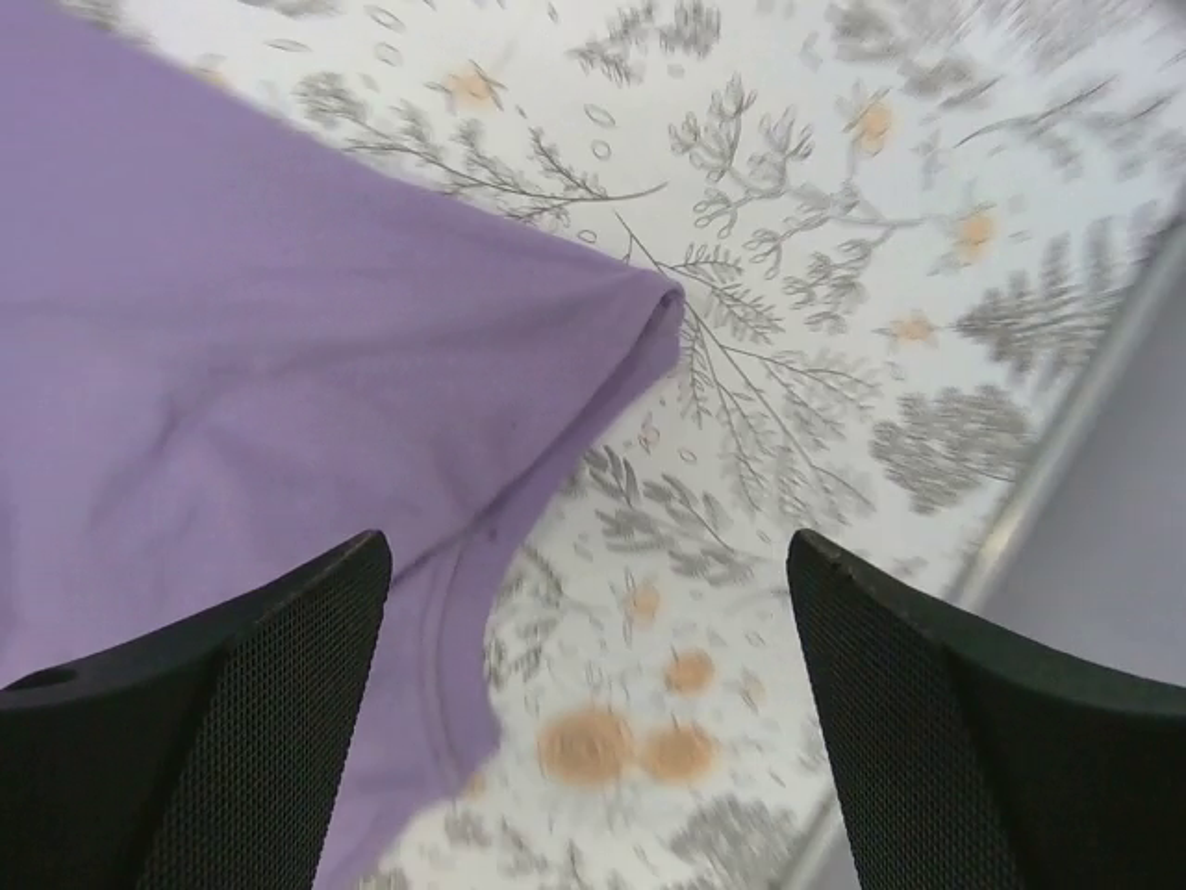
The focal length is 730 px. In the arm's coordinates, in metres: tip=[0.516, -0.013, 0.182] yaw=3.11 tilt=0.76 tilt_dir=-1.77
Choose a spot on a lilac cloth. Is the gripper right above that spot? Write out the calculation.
Lilac cloth: pixel (273, 351)
Going straight down, the gripper lands at: (538, 458)
Error right in the picture ≈ -0.096 m
Error up in the picture ≈ 0.041 m
Picture right, in the arm's axes = (cos(yaw), sin(yaw)) = (cos(3.11), sin(3.11)) = (-1.000, 0.032)
Picture up, in the arm's axes = (-sin(yaw), cos(yaw)) = (-0.032, -1.000)
Move = error right × picture right + error up × picture up = -0.096 × (-1.000, 0.032) + 0.041 × (-0.032, -1.000) = (0.095, -0.044) m
Target = tip + move = (0.516, -0.013) + (0.095, -0.044) = (0.611, -0.057) m
Length of the move = √(0.095² + (-0.044)²) = 0.105 m
Lined up (within 0.02 m)? 0.105 ≥ 0.02, so no
